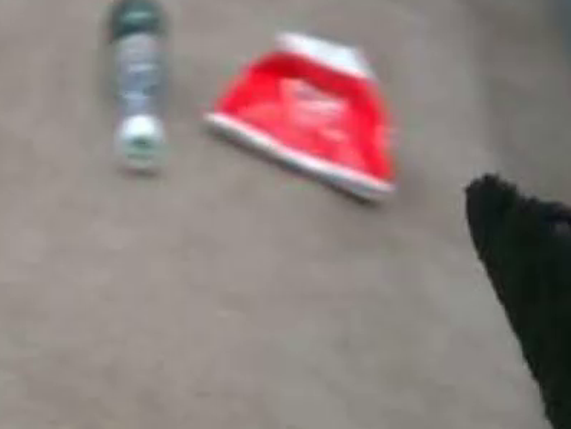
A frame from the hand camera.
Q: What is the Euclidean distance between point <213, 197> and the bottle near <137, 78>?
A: 10.2 cm
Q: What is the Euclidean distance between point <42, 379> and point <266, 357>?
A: 15.1 cm
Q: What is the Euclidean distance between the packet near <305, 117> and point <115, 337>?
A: 26.0 cm
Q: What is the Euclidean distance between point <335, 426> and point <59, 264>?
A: 20.1 cm
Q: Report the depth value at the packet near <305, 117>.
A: 63.7 cm
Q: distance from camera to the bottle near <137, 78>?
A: 58.6 cm
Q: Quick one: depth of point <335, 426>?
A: 45.7 cm
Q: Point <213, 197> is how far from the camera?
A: 57.7 cm
